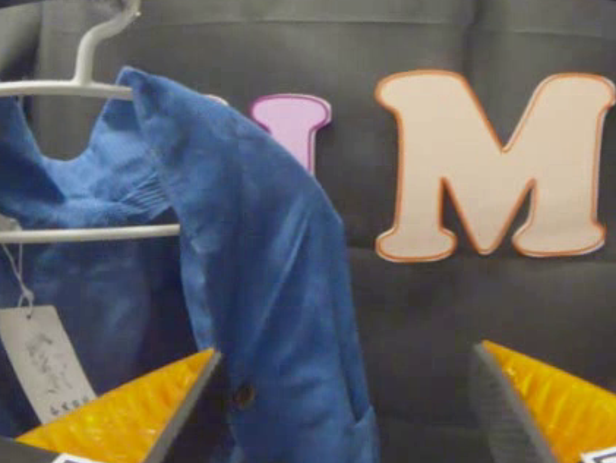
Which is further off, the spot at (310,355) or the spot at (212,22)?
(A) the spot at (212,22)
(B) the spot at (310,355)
A
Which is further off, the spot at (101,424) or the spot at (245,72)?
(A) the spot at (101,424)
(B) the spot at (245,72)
B
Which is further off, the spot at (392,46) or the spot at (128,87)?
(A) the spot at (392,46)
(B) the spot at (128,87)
A
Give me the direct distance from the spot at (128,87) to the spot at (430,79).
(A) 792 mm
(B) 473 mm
B
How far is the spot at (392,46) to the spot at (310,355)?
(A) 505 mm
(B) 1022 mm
A
